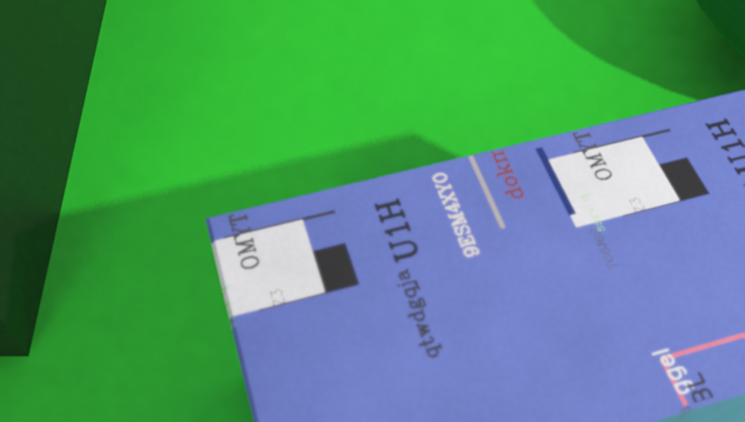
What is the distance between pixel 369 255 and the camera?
17.1 cm

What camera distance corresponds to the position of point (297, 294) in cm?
16.6

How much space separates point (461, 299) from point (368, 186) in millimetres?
31

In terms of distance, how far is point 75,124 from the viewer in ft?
0.923

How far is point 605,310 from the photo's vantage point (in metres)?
0.165

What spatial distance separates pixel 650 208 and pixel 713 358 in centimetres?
3.3

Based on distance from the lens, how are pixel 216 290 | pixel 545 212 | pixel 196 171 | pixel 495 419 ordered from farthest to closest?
1. pixel 196 171
2. pixel 216 290
3. pixel 545 212
4. pixel 495 419

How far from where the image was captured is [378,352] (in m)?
0.160

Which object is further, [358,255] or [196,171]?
[196,171]

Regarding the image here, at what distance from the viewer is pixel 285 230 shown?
0.571 ft

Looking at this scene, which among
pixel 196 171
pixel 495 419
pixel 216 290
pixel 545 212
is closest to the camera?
pixel 495 419

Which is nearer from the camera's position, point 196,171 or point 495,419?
point 495,419

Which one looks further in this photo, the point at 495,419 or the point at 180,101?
the point at 180,101

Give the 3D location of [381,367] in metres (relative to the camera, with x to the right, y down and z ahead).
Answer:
(0.002, 0.028, 0.158)

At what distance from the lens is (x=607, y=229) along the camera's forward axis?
17.5 cm

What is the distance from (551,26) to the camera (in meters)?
0.312

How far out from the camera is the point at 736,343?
162mm

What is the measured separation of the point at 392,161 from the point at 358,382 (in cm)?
13.0

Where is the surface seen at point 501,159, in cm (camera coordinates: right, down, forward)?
(2.6, -1.1, 18.4)

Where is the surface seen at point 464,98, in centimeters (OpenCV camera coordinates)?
(3.0, -3.7, 29.3)

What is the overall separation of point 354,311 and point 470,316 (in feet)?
0.070

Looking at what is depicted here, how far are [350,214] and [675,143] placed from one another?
70 millimetres

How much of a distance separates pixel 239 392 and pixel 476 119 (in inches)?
4.56
